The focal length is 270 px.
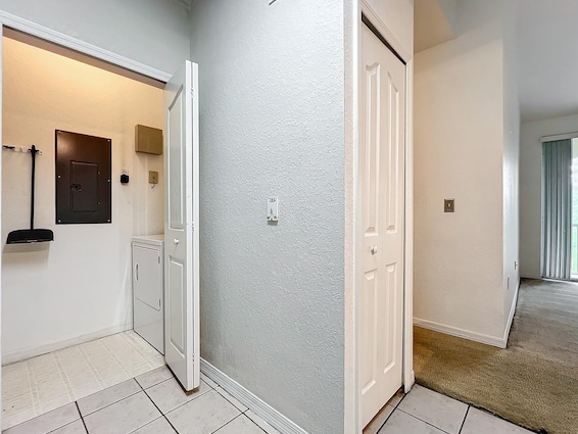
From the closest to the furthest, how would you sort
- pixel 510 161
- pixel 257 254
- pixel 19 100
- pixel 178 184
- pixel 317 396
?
1. pixel 317 396
2. pixel 257 254
3. pixel 178 184
4. pixel 19 100
5. pixel 510 161

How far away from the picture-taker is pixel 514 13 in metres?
2.51

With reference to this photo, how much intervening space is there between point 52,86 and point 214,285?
2.12m

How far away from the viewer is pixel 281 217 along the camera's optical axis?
1.36m

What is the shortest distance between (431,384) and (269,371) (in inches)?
41.4

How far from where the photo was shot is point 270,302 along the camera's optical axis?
1415mm

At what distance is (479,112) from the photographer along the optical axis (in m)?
2.20

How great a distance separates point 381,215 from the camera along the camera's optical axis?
4.66 ft

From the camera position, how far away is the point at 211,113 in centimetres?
181

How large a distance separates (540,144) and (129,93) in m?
6.17

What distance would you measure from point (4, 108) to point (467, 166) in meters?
3.59

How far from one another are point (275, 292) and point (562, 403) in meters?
1.70

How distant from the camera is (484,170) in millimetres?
2179

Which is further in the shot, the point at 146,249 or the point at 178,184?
the point at 146,249

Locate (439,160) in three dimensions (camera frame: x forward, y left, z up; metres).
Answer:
(2.42, -1.35, 0.50)

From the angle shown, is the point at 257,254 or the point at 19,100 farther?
the point at 19,100

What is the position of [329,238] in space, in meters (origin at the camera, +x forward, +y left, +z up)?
(1.16, -0.17, -0.09)

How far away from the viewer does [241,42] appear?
5.22 ft

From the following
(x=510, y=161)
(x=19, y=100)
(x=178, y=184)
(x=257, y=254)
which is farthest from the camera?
(x=510, y=161)

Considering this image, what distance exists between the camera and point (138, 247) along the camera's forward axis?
2479 millimetres

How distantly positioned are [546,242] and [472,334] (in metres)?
3.66

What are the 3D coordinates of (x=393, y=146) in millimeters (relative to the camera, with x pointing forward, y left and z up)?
(1543, -598, 402)

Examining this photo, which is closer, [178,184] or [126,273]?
[178,184]
